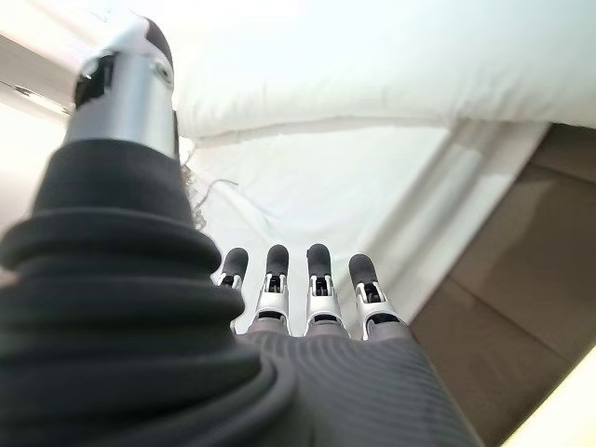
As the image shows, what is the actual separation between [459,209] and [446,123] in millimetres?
129

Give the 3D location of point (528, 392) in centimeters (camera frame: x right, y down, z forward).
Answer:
(29.8, 22.5, 35.4)

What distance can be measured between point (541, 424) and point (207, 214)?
0.749 m

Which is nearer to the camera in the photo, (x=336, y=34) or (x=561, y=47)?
(x=561, y=47)

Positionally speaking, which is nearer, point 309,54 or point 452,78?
point 452,78

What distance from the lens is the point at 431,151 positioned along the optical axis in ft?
1.284

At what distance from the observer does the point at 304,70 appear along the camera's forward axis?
0.529 m

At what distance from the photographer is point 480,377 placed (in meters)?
0.384

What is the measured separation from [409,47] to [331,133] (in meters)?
0.179

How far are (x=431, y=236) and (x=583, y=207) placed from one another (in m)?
0.170

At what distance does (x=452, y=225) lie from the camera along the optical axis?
434 mm

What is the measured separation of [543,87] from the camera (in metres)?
0.314

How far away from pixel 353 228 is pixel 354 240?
0.018 meters

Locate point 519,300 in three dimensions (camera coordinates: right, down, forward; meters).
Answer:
(0.311, 0.124, 0.385)

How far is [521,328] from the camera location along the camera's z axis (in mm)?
376

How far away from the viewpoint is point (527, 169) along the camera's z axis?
0.410 meters

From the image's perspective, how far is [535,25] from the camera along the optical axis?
310 mm

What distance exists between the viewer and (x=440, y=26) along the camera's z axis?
36.6 cm

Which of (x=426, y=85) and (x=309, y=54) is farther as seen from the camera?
(x=309, y=54)

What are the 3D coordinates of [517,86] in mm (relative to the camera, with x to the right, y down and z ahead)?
(260, -129, 325)

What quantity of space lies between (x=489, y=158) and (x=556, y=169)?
79 mm
